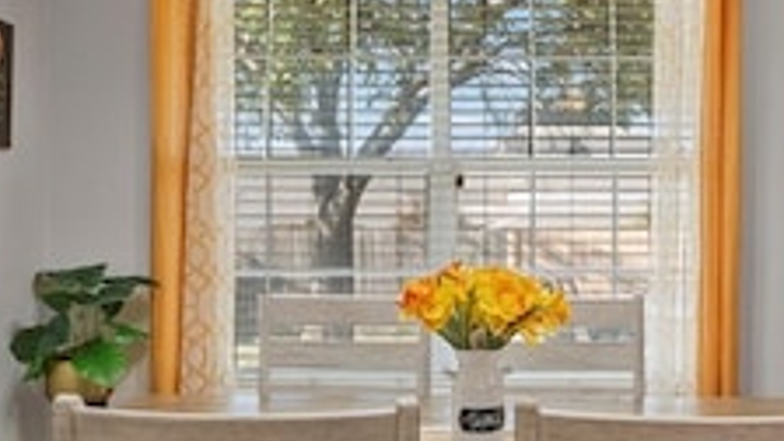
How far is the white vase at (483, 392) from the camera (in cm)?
205.9
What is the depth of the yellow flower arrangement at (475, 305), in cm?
198.1
